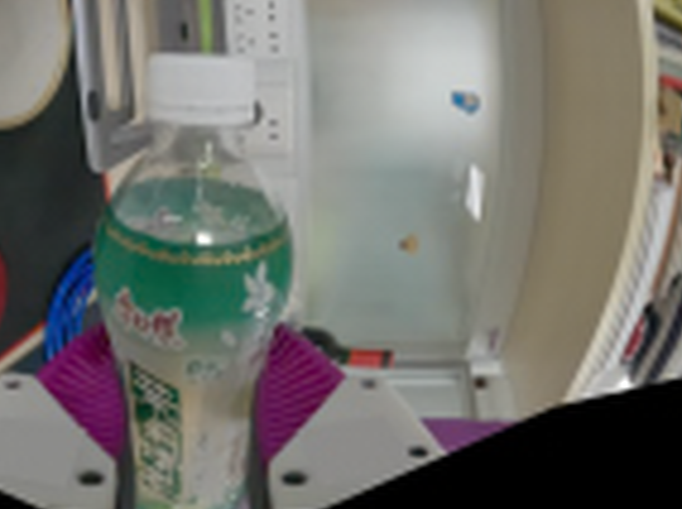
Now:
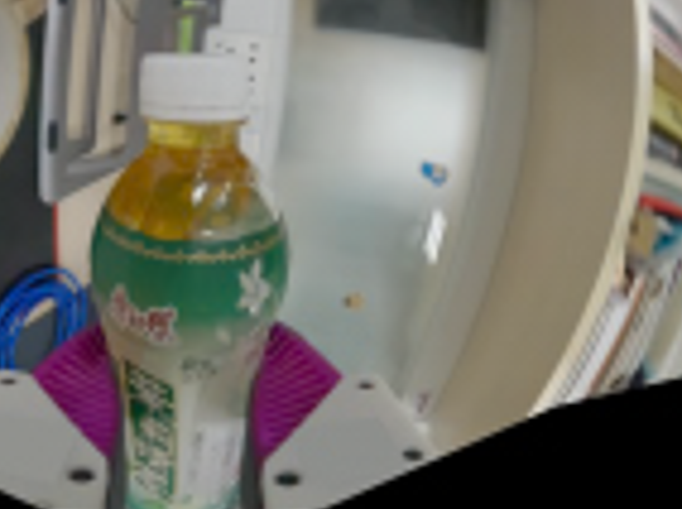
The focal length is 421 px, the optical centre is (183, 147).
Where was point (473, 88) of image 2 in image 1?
[487, 21]
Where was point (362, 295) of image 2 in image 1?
[417, 237]
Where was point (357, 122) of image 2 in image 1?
[383, 63]
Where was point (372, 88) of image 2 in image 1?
[390, 28]
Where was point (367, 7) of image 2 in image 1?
out of view
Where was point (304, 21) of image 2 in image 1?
out of view
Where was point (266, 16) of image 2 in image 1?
out of view
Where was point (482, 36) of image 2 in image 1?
out of view
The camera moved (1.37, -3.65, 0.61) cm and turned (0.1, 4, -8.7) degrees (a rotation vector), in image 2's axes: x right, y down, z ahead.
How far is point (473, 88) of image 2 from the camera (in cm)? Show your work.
In image 1: (487, 21)
Lens distortion: too large to triangulate
Depth by eye ~ 42.0 cm
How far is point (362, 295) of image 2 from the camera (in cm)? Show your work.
In image 1: (417, 237)
Lens distortion: too large to triangulate
Depth by eye ~ 50.5 cm
